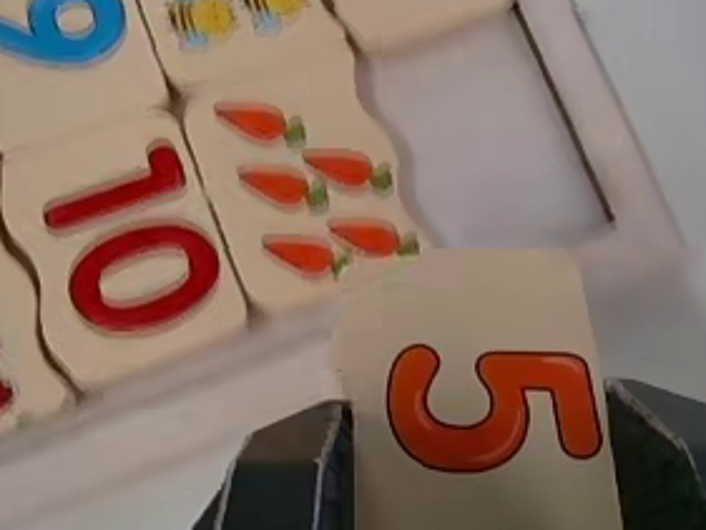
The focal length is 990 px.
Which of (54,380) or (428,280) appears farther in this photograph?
(54,380)

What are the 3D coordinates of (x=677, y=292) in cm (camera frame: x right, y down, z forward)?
(5.0, 0.4, 15.2)

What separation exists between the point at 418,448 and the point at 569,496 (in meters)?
0.016

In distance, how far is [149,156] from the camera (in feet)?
0.484

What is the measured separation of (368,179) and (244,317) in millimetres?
28

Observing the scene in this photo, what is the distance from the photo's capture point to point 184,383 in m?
0.142

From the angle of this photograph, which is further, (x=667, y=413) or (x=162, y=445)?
(x=162, y=445)

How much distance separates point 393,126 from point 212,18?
32mm

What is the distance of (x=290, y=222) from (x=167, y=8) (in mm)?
38

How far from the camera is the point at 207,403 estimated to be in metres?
0.142

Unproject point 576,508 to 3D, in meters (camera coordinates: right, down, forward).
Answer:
(0.023, 0.025, 0.097)

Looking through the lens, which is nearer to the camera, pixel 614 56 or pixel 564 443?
pixel 564 443

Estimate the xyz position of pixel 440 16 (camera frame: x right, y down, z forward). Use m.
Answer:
(0.014, -0.039, 0.159)

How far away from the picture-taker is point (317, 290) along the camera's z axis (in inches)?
5.66

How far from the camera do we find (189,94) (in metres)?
0.150

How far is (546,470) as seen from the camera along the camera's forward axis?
9.8 cm

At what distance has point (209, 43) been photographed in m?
0.153

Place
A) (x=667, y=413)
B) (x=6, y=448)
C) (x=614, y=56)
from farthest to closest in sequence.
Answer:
(x=614, y=56)
(x=6, y=448)
(x=667, y=413)

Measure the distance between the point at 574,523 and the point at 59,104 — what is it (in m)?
0.097

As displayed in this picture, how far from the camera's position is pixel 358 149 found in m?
0.150

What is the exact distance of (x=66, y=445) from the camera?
0.455ft

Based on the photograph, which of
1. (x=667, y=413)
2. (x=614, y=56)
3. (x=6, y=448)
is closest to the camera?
(x=667, y=413)

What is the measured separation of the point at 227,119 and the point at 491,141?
0.133 ft
